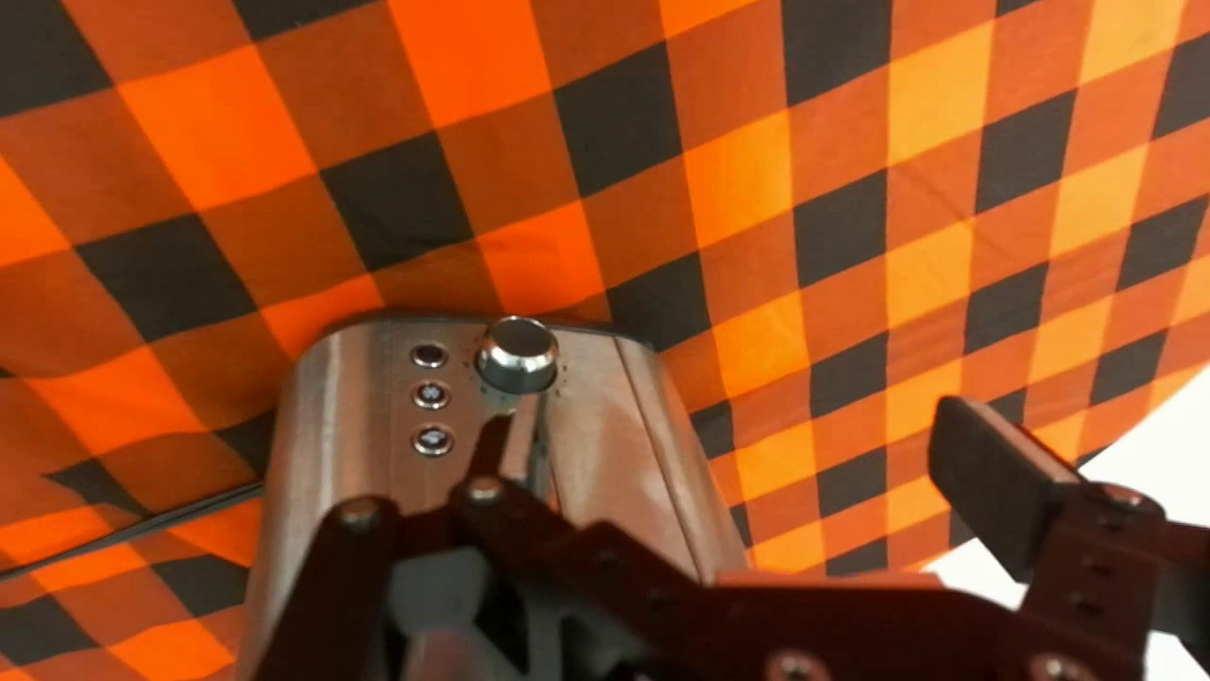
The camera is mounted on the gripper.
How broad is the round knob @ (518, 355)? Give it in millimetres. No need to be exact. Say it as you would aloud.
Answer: twenty-six millimetres
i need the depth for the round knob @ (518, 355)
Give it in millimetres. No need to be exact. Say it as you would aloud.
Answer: two hundred seventeen millimetres
